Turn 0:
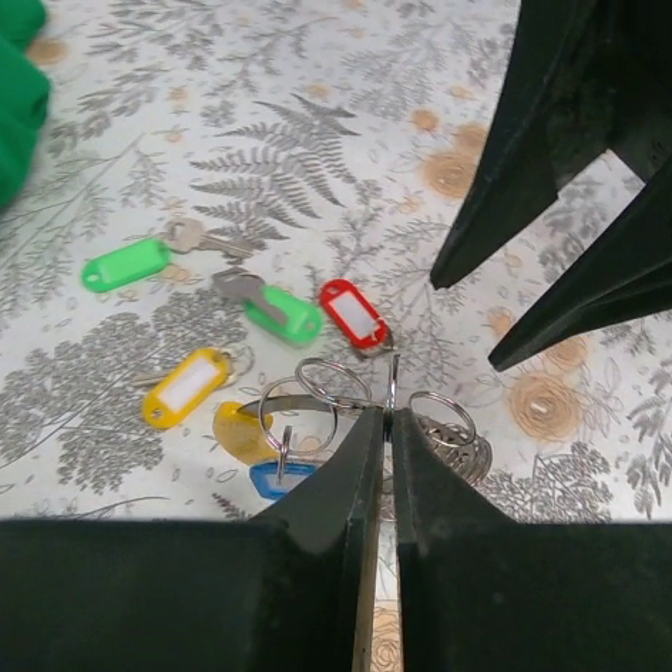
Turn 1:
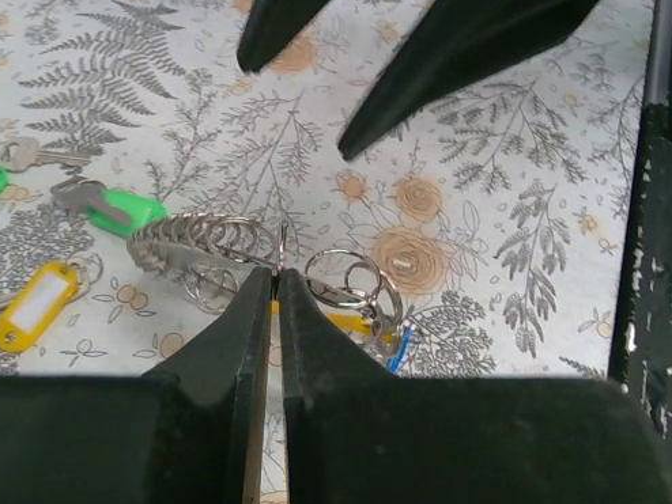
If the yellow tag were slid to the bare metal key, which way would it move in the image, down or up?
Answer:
up
